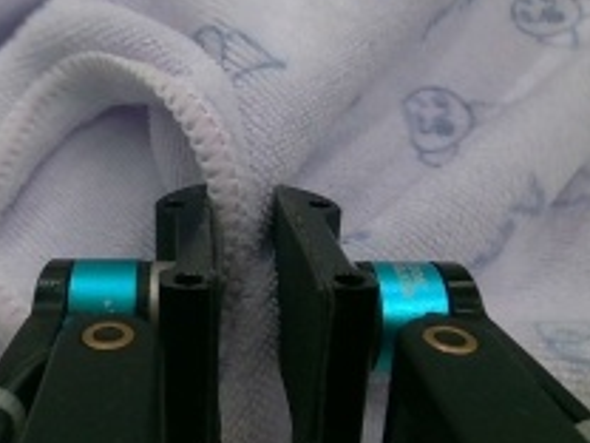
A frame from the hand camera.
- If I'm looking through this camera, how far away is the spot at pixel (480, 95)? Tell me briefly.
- The depth is 6.0 inches.
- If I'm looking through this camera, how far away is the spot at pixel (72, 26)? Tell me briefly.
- The depth is 4.6 inches.
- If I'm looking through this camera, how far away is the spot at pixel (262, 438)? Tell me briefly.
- The depth is 3.7 inches.
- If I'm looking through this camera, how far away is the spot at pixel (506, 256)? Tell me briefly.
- The depth is 4.9 inches.
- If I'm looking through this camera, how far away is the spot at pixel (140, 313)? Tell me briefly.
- The depth is 3.2 inches.
